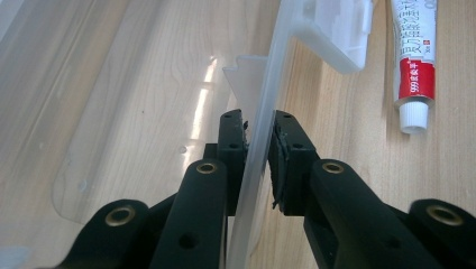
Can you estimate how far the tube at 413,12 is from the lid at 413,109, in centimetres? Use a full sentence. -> Between the lid at 413,109 and the tube at 413,12, the distance is 7.5 cm.
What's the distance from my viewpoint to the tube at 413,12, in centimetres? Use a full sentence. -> The camera sees the tube at 413,12 at a depth of 16.9 cm.
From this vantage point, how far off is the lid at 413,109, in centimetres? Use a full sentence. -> The camera is separated from the lid at 413,109 by 14.8 cm.
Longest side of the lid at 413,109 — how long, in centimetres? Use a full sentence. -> In the real world, the longest dimension of the lid at 413,109 is about 2.0 cm.
